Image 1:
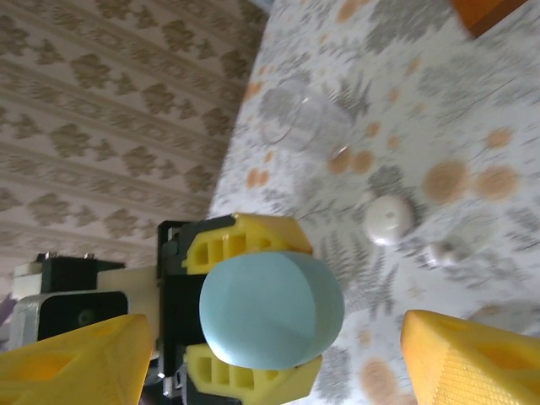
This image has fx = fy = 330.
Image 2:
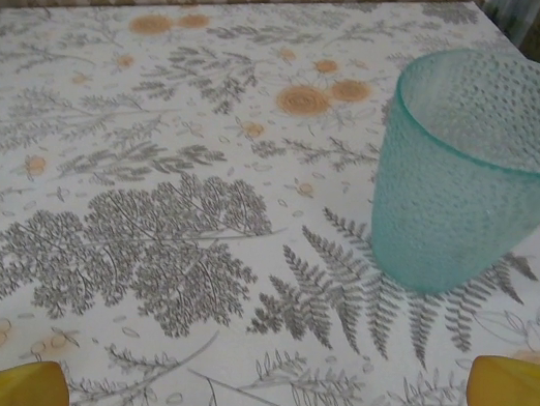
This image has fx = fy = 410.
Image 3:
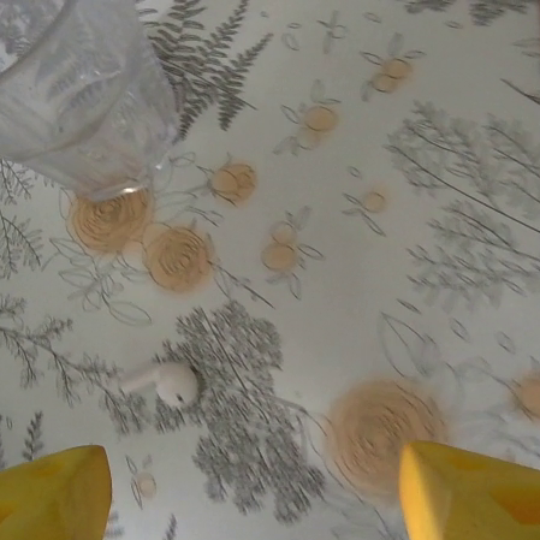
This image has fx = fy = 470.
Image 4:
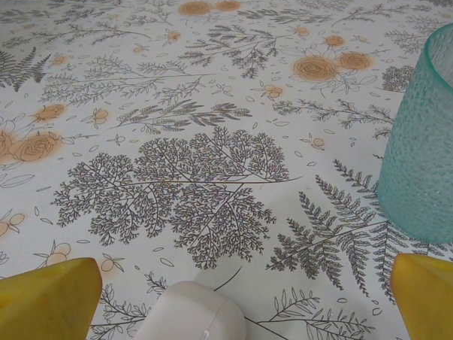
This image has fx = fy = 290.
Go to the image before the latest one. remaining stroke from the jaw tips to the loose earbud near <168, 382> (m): 0.077
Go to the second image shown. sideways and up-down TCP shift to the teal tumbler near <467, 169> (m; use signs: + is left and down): [-0.067, -0.033]
